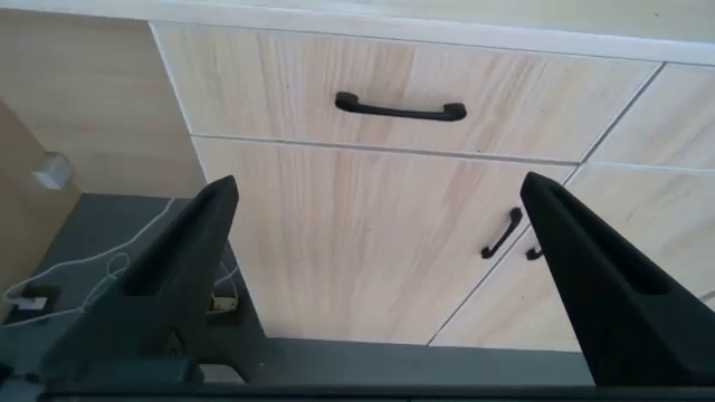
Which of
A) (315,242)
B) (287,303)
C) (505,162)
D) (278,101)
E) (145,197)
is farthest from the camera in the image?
(145,197)

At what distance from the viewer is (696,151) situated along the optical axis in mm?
464

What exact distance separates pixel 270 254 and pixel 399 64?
0.463m

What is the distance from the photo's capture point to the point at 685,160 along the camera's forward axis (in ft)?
1.571

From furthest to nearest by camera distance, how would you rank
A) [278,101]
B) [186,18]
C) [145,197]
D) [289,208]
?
1. [145,197]
2. [289,208]
3. [278,101]
4. [186,18]

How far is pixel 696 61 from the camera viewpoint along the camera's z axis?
350mm

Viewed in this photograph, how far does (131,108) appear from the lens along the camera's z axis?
3.491 feet

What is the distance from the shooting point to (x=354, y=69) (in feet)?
1.124

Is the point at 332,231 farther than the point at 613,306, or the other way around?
the point at 332,231

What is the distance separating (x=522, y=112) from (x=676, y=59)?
139mm

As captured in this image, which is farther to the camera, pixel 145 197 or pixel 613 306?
pixel 145 197

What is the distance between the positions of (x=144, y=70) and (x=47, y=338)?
0.816m

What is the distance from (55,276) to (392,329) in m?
1.069

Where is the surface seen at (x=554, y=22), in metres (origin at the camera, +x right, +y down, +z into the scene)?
(0.183, -0.165, 0.337)

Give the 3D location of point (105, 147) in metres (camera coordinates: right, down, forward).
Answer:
(-0.837, -0.178, 1.208)

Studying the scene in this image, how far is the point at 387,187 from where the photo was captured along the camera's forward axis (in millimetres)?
510

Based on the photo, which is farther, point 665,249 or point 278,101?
point 665,249

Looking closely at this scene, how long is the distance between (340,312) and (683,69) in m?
0.791

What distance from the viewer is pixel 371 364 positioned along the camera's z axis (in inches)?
41.56

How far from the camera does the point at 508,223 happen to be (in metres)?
0.599

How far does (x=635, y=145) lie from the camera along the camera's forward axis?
44.8 cm

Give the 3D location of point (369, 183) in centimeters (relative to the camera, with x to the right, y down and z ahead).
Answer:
(1.7, -2.4, 50.1)

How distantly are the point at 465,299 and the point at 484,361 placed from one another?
1.156ft
